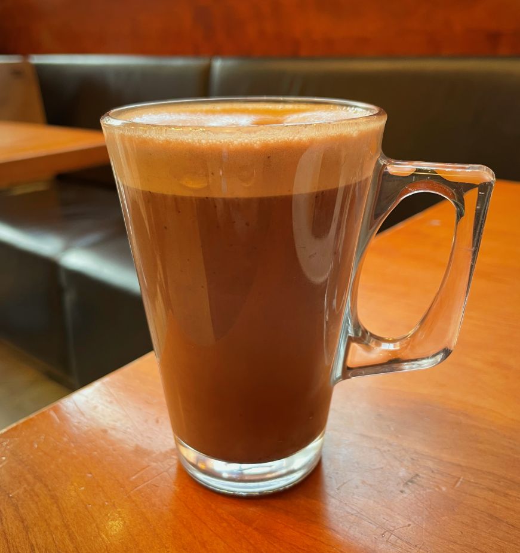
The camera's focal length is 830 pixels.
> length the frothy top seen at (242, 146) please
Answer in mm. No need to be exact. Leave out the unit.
72
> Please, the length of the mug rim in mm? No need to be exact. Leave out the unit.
88
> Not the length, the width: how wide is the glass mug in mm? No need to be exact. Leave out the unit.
115
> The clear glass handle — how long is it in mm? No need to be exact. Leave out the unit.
67
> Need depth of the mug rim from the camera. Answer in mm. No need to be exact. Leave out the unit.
263
